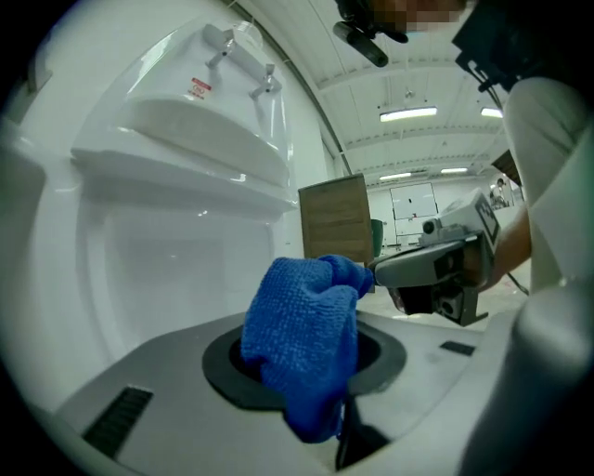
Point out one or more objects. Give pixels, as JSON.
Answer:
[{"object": "cloth", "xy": [303, 344]}]

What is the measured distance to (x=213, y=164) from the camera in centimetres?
12.1

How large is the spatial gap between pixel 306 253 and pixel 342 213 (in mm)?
386

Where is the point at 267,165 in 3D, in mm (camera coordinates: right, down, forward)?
(-42, -93, 172)

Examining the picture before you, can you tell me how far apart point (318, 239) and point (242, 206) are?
33.15 inches

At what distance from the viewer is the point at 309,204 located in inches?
40.77

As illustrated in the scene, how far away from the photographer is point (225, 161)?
0.129m

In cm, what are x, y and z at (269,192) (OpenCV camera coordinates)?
(-4.3, -6.3, 19.6)

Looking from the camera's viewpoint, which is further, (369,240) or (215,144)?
(369,240)

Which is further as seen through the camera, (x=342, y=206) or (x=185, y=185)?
(x=342, y=206)

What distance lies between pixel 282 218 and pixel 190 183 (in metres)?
0.187

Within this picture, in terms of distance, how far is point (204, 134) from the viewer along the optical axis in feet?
0.318

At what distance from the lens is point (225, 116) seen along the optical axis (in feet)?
0.322

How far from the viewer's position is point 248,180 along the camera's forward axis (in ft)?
0.528

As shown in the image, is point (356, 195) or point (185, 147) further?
point (356, 195)

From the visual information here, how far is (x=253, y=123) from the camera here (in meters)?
0.217

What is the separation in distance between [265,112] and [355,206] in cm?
78.2

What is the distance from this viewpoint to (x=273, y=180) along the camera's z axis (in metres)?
0.198
